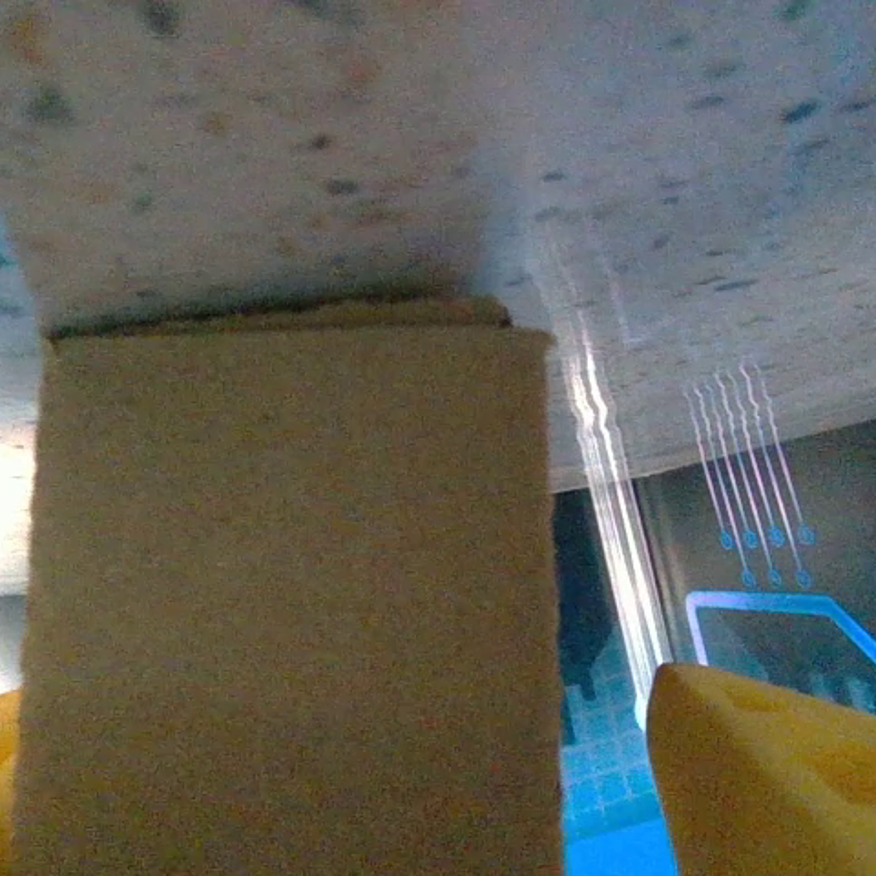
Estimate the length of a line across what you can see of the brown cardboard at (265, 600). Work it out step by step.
Physical size ≈ 4.1 cm
Edges: (30, 600), (555, 600)
Size in the image = 555 - 30 = 525 px
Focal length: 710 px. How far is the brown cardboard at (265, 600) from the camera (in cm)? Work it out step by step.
Distance = focal length * physical size / size in the image = 710 * 4.1 / 525 = 5.5 cm
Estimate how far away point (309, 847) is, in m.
0.055
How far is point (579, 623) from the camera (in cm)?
87.8
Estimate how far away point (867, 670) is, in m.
0.584
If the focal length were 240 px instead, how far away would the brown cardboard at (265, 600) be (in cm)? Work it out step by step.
Distance = focal length * physical size / size in the image = 240 * 4.1 / 525 = 1.9 cm
